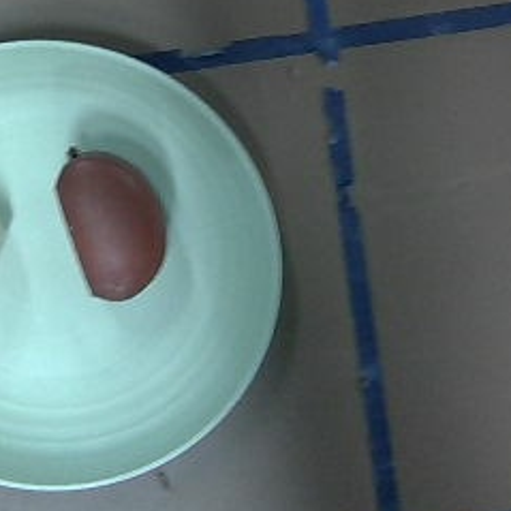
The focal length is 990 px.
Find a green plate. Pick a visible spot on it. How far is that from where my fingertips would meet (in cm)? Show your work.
Where the fingertips would meet: at (215, 483), depth ≈ 16.0 cm
Green plate: at (58, 390), depth ≈ 45.5 cm
Forward = object depth - fingertip depth = 45.5 - 16.0 = 29.5 cm
Right of the fingertips ≈ -4.9 cm
Down from the fingertips ≈ 6.3 cm
Total distance = √(forward² + right² + down²) = √(29.5² + (-4.9)² + 6.3²) = 30.6 cm
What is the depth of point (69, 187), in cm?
40.7
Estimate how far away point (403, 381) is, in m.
0.461
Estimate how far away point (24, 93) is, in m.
0.434
